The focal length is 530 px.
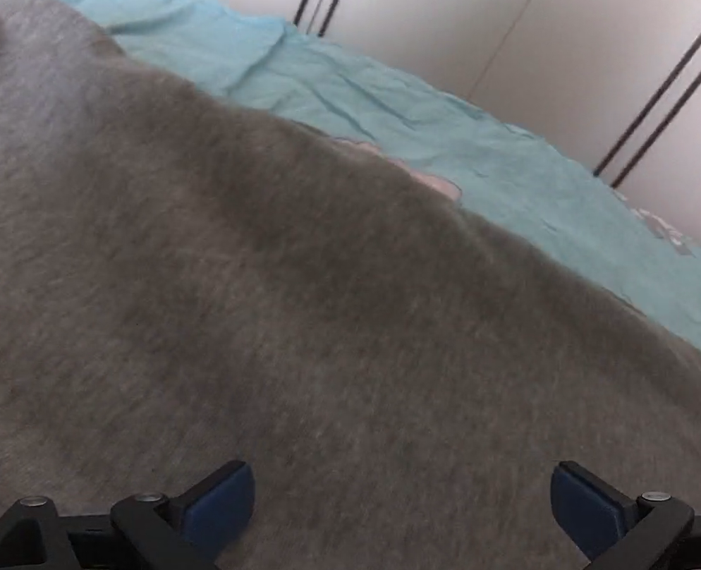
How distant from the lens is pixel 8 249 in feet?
0.53

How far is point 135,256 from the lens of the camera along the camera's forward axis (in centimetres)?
18.3

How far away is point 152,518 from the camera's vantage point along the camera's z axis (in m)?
0.09

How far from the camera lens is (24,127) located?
0.685 ft

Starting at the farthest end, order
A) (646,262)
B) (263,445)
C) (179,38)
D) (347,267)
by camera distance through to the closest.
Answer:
(646,262)
(179,38)
(347,267)
(263,445)

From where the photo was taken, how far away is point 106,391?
0.496 feet

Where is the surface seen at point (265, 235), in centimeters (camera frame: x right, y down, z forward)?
(-3.5, -2.0, 21.6)

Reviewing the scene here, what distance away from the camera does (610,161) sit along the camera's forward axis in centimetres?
119.5

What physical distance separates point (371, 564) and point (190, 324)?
0.10 metres

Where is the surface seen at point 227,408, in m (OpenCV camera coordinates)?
(-0.041, 0.040, 0.170)

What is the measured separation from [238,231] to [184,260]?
0.03 meters

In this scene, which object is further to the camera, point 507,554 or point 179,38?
point 179,38

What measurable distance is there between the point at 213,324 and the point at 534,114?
3.833 ft

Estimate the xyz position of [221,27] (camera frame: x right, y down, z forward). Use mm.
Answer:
(-98, -191, 353)

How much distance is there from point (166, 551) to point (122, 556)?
0.01m

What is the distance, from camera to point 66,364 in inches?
5.82

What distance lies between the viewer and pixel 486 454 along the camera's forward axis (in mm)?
198

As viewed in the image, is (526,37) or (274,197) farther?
(526,37)

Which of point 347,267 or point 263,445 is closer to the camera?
point 263,445

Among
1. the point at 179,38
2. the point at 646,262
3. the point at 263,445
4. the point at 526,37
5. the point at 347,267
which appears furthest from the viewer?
the point at 526,37

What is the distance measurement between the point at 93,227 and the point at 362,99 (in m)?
0.25

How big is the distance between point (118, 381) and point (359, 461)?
87mm

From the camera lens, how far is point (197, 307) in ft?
0.60
